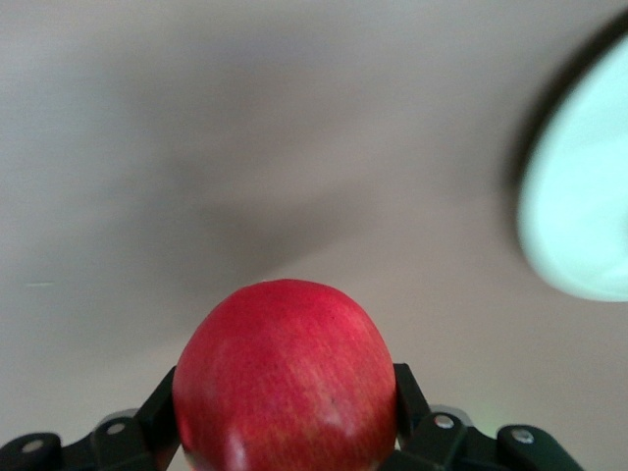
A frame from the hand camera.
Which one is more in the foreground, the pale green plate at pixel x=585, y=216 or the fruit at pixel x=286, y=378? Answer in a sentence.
The fruit is closer.
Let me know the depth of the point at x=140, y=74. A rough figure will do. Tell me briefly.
0.22 metres.
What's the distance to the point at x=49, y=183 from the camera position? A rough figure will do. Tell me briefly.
Looks like 0.26 metres.
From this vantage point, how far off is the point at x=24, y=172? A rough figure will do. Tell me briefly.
Close to 0.25 metres.
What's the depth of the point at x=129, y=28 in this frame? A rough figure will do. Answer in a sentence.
That's 0.21 metres.
